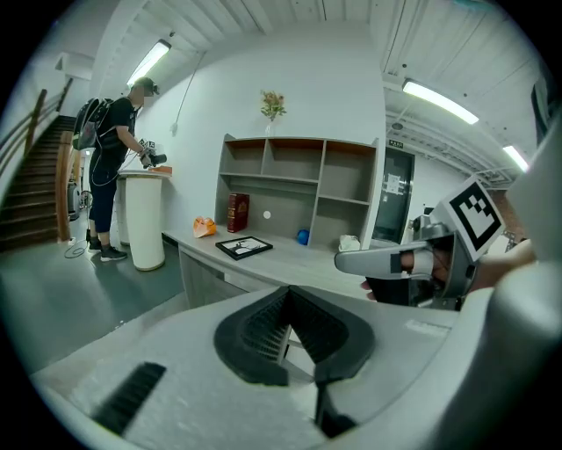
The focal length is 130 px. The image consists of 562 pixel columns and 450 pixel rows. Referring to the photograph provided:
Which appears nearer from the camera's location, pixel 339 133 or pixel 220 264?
pixel 220 264

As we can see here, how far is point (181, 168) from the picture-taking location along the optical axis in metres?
1.050

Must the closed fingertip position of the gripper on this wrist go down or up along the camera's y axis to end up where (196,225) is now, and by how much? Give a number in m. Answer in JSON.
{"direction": "up", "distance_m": 0.044}

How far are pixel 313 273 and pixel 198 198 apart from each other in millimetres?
1091

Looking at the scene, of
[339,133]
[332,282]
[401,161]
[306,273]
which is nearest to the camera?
[332,282]

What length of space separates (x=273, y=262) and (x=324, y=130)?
2.437ft

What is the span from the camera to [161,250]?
2.799 feet

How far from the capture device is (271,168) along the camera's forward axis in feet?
2.482

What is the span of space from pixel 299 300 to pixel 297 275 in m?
0.325

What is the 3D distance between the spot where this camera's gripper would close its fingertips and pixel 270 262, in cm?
36.9

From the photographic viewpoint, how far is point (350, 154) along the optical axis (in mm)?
632

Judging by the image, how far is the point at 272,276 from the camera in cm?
37.6

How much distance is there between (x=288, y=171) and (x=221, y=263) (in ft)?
1.981

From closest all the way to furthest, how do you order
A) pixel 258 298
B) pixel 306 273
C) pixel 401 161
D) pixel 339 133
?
pixel 258 298 → pixel 306 273 → pixel 339 133 → pixel 401 161

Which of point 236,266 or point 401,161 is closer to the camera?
point 236,266

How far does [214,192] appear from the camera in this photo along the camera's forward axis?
95.0cm

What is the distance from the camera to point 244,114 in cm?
78.2

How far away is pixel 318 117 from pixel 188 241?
94.0 cm

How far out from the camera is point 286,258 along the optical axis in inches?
20.00

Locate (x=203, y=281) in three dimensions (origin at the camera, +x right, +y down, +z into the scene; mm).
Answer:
(-526, 379, 744)

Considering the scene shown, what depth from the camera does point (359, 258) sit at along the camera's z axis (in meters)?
0.106

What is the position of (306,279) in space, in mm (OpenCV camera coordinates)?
(69, 172, 383)

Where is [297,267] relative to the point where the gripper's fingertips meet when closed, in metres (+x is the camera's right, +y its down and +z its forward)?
(0.038, 0.103, 0.343)

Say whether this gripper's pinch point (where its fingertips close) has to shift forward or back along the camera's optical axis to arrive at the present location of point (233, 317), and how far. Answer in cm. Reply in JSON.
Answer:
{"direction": "back", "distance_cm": 4.8}

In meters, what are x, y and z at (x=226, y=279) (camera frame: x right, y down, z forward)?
(-0.376, 0.372, 0.794)

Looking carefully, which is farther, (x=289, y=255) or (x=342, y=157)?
(x=342, y=157)

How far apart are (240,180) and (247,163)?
5.00 inches
